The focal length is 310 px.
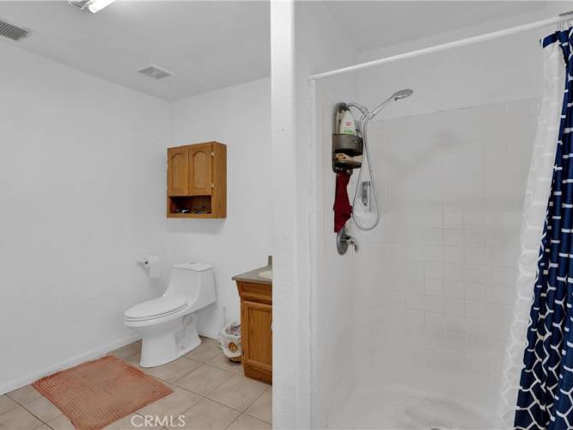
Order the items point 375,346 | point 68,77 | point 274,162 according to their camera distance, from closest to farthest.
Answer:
point 274,162 → point 375,346 → point 68,77

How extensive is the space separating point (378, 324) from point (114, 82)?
2993mm

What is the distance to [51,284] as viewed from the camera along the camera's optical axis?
2450mm

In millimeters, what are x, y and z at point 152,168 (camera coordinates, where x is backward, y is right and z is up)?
(-3192, -1357, 466)

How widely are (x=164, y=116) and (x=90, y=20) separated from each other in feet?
4.54

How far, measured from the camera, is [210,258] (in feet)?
10.1

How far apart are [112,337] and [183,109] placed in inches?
89.8

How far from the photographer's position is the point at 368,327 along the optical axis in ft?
7.01

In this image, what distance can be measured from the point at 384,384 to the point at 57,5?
9.92 ft

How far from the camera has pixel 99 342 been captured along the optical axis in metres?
2.73

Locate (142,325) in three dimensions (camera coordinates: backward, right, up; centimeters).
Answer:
(-242, -111, -85)

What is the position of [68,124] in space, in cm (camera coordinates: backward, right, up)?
(-255, -176, 73)

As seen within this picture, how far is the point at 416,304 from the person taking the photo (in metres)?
2.07

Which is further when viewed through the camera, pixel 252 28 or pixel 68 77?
pixel 68 77

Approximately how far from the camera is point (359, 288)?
212 centimetres

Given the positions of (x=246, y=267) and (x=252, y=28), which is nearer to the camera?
(x=252, y=28)

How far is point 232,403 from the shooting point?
2.05 metres

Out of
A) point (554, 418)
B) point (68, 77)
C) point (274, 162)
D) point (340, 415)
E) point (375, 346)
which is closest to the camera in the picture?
point (554, 418)

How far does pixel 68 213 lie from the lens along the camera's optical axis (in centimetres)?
255

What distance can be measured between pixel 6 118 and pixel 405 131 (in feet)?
9.05

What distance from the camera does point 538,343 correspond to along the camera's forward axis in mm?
1072

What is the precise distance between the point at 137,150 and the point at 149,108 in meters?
0.45
